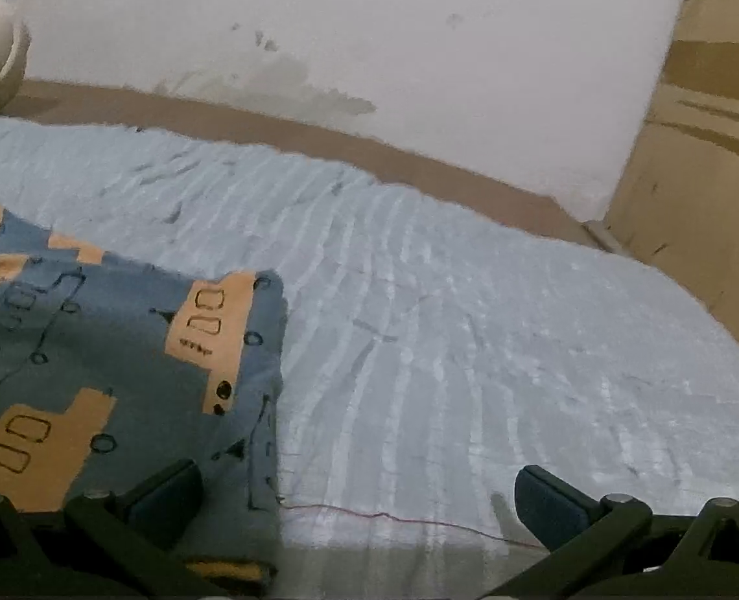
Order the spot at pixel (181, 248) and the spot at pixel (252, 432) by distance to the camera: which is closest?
The spot at pixel (252, 432).
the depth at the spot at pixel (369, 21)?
~118.5 cm.
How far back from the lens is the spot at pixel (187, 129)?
~91.5 cm.
